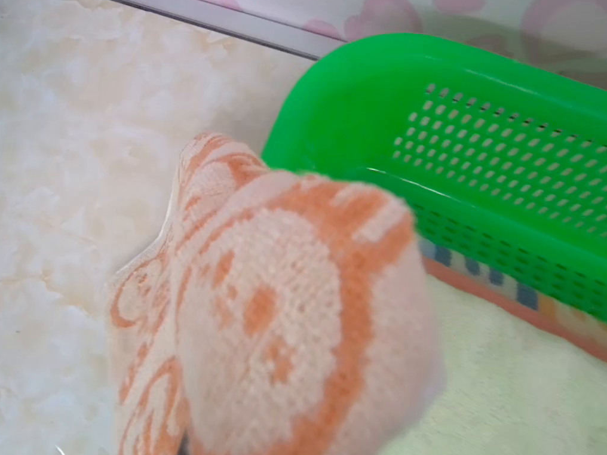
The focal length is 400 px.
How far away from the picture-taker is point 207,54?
0.314 meters

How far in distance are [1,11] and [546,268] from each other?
469 mm

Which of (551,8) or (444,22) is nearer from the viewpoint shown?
(551,8)

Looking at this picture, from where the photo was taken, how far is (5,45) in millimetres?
297

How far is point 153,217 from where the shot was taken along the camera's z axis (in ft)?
0.934

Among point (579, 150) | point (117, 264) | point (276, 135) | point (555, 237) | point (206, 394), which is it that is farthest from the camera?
point (555, 237)

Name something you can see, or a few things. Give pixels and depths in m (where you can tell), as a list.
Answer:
- cream folded towel (528,423): 0.230 m
- green mesh basket (589,94)

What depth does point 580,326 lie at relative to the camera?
271 mm

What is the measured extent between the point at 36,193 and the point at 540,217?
0.356 metres

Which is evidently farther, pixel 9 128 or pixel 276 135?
pixel 9 128

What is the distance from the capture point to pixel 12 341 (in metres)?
0.258

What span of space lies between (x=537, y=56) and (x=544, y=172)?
0.338ft

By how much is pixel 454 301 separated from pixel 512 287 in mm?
63

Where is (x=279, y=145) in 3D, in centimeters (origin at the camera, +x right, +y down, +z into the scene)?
(-1.4, -3.9, 20.3)

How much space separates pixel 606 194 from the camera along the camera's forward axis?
0.855 ft

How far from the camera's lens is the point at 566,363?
234 millimetres

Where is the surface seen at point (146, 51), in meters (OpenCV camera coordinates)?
(-0.132, -0.138, 0.309)

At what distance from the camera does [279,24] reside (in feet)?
1.114
